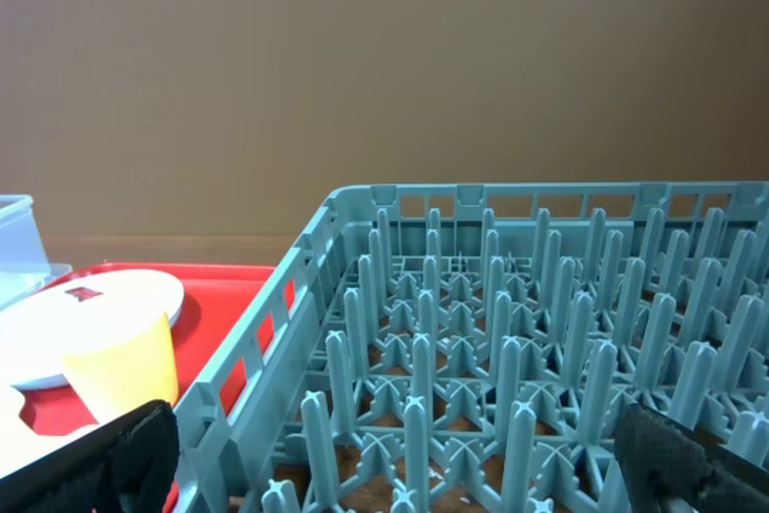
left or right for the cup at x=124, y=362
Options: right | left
left

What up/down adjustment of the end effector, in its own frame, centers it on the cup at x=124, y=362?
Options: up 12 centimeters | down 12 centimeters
down 12 centimeters

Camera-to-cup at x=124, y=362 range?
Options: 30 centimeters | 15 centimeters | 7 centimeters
30 centimeters

